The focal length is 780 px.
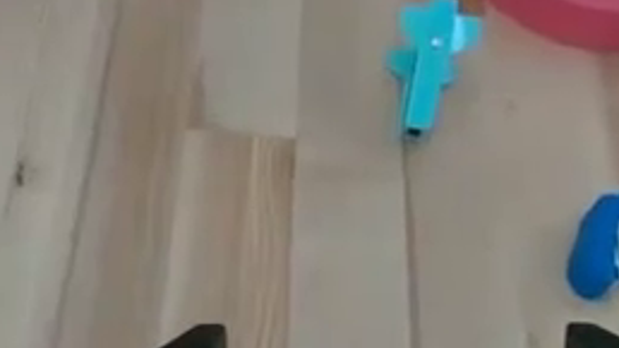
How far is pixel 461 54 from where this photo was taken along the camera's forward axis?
1.151 feet

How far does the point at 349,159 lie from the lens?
1.023 ft

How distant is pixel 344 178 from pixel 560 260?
8.9 centimetres

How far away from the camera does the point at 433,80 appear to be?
306 mm

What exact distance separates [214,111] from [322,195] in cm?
5.7

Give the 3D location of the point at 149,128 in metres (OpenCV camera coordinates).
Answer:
(-0.062, -0.017, 0.308)

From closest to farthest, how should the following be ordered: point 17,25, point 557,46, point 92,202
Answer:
point 92,202 < point 17,25 < point 557,46

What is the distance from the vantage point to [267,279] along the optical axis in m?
0.278

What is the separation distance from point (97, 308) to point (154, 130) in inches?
3.03

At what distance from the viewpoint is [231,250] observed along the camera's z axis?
28.3cm

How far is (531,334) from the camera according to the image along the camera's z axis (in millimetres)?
278

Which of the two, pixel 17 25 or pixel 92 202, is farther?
pixel 17 25

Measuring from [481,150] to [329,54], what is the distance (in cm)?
7.7

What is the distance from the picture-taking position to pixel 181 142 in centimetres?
30.7

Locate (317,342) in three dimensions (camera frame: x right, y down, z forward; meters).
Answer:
(0.003, 0.058, 0.267)

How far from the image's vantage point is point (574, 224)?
0.307 m

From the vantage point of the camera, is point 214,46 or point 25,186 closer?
point 25,186

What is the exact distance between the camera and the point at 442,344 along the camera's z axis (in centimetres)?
27.2

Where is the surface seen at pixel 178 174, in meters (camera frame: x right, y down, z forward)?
(-0.050, 0.000, 0.298)

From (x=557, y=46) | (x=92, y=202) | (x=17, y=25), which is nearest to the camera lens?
(x=92, y=202)

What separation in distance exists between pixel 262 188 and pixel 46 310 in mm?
90

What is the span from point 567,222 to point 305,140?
110mm

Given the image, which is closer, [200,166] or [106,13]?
[200,166]
